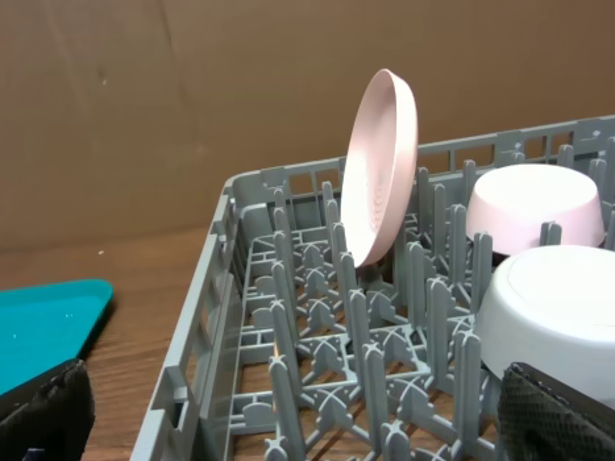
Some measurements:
> Is point 103,244 set back farther from the camera than point 83,307? Return a boolean.
True
> Which is farther from the spot the photo was taken from, point 199,169 or point 275,15?
Point 199,169
> So is point 532,103 further from the camera than 25 cm, would you say? Return a boolean.
True
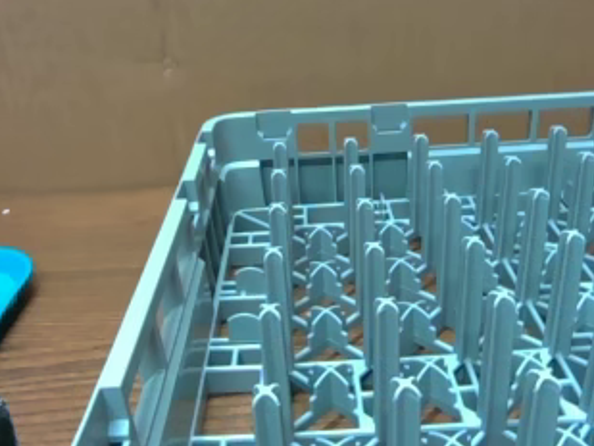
> Is point 583,187 set back farther from the camera than point 437,114? Return a boolean.
False
> Which is farther from the spot the photo was taken from, point 37,229 or point 204,170?
Point 37,229
> So is point 223,18 further from the camera than 100 cm, would you say? Return a boolean.
False
